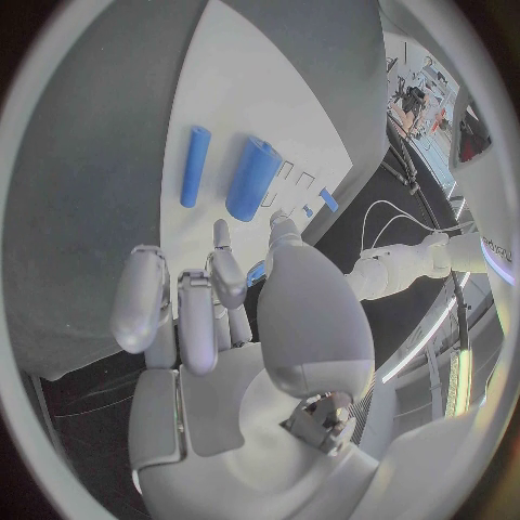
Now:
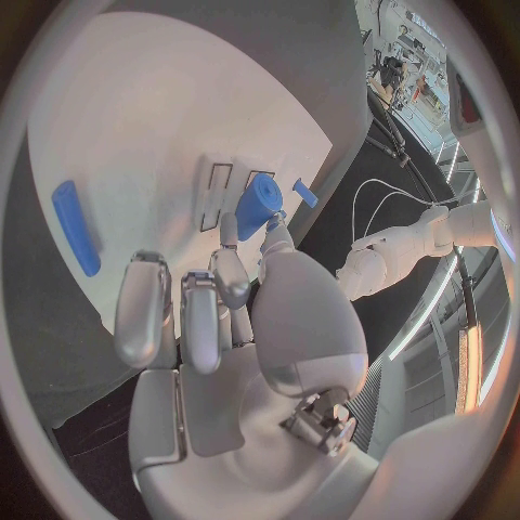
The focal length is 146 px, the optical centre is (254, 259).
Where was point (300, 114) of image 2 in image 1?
[335, 138]
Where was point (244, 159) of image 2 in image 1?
[296, 163]
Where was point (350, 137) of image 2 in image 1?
[367, 159]
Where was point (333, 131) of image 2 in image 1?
[354, 153]
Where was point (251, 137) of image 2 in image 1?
[304, 149]
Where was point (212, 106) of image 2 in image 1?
[291, 124]
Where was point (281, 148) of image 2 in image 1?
[318, 161]
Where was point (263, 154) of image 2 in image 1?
[307, 162]
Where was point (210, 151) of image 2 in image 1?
[281, 151]
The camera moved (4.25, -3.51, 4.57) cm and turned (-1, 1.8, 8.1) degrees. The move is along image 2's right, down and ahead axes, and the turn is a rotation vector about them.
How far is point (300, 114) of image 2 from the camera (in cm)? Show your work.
In image 1: (335, 138)
Lens distortion: too large to triangulate
Estimated depth ≈ 12.5 cm
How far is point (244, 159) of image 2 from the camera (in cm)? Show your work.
In image 1: (296, 163)
Lens distortion: too large to triangulate
Estimated depth ≈ 11.9 cm
